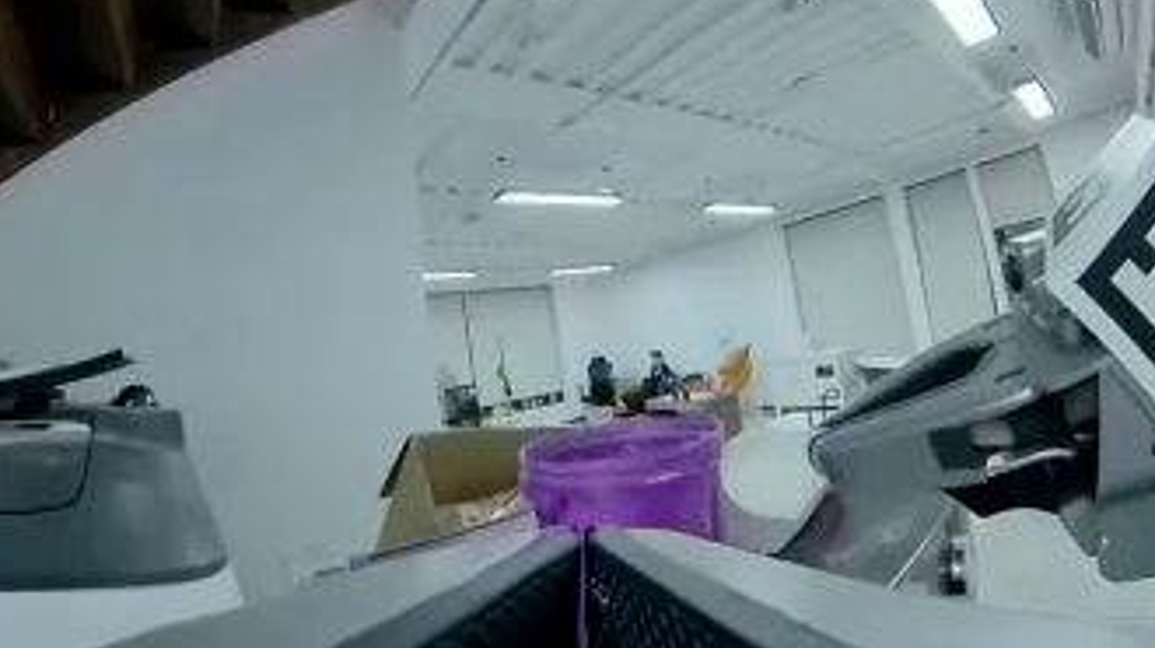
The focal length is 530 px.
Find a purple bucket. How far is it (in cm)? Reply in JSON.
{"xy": [656, 467], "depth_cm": 35.2}
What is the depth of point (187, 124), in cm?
125.7
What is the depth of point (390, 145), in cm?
169.6
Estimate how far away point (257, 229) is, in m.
1.38
